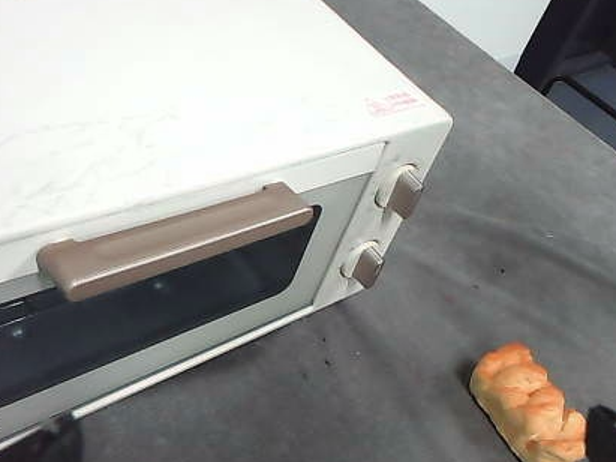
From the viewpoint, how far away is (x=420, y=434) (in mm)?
513

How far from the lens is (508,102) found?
3.162ft

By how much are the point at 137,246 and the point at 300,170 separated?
0.108m

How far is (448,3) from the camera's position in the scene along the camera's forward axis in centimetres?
134.6

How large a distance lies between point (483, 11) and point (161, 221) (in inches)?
50.99

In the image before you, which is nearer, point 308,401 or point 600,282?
point 308,401

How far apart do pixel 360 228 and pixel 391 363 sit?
0.138m

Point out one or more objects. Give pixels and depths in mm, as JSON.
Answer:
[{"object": "bread", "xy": [531, 408], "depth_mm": 501}]

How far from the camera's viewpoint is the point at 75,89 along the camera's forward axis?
0.357 meters

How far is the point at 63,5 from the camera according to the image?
410 millimetres

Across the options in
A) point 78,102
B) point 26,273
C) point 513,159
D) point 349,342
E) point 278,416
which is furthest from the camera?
point 513,159

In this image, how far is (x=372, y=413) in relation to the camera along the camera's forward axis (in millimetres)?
514

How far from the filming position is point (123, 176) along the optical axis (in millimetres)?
320

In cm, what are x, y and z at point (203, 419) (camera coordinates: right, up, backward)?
(-7.3, -13.1, -47.0)

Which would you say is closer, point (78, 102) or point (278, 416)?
point (78, 102)

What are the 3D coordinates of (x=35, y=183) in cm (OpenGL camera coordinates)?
(-11.8, 2.0, -30.2)

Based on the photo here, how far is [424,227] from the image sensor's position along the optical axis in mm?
702

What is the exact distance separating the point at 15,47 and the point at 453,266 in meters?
0.444
